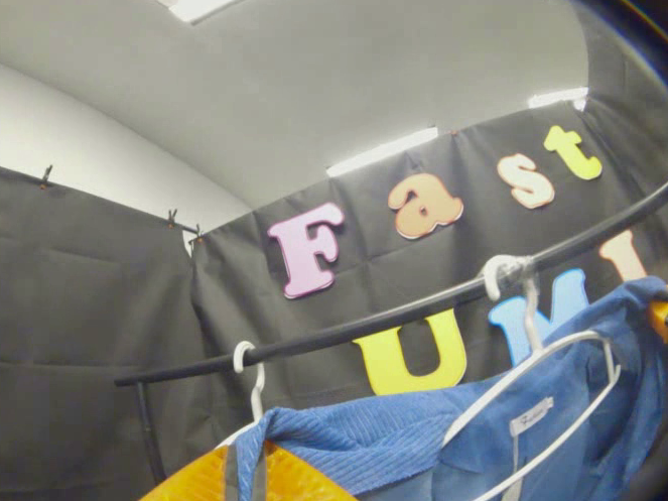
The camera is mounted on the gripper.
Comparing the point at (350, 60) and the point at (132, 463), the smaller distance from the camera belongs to the point at (132, 463).
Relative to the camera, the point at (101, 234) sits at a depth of 92.5 centimeters.
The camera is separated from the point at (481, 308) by 84.3 centimeters.
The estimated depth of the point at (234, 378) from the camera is 95.0 centimeters.
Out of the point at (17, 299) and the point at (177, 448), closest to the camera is the point at (17, 299).
